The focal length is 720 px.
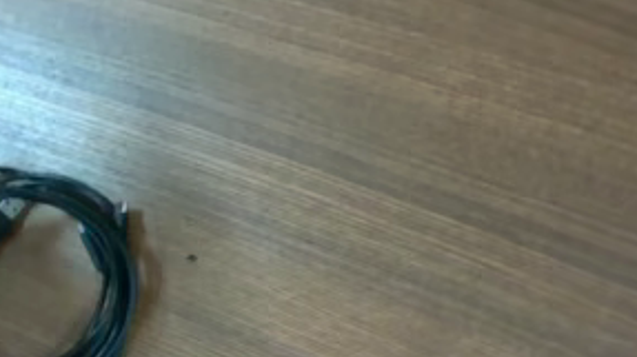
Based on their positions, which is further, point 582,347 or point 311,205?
point 311,205

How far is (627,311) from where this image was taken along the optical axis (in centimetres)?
36.2

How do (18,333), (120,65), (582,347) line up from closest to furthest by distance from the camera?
(582,347) < (18,333) < (120,65)

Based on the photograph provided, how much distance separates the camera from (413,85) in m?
0.402

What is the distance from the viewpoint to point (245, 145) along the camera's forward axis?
40.3 cm

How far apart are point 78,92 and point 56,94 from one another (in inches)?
0.56

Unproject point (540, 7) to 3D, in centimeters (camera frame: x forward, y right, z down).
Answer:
(40.6, 12.1, -9.4)

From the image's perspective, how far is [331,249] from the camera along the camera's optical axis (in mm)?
383

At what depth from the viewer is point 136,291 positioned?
0.380 m

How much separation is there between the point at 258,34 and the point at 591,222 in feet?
0.681

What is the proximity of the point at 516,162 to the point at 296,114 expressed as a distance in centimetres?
12.0

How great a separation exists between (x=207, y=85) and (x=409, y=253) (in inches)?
5.88

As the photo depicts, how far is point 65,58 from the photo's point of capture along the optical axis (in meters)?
0.428

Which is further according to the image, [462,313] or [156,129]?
[156,129]

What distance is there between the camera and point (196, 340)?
378 millimetres

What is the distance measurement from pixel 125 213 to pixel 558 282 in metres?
0.231

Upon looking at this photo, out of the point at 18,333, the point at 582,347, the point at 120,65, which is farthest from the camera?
the point at 120,65

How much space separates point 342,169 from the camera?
393 mm

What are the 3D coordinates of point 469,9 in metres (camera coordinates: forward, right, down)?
(0.410, 0.084, -0.095)

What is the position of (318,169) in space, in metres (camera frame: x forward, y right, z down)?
(0.395, -0.001, -0.005)

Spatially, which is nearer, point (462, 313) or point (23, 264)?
point (462, 313)

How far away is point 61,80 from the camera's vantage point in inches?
16.72

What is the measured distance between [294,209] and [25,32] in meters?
0.207
